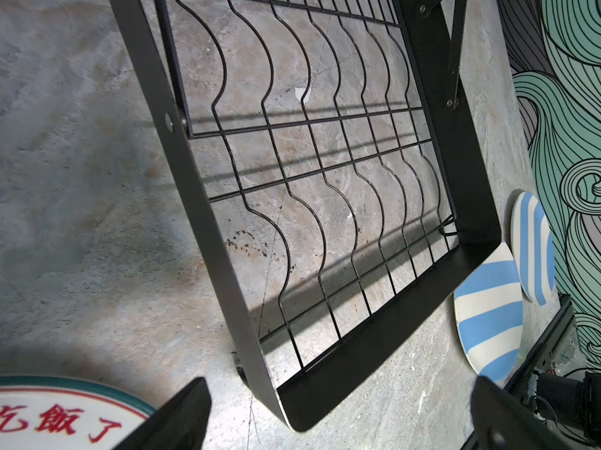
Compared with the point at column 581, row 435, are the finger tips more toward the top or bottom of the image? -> top
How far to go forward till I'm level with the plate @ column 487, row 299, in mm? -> about 239mm
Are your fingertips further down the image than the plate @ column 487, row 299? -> yes
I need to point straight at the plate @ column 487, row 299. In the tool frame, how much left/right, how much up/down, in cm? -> right 20.7cm, down 16.5cm
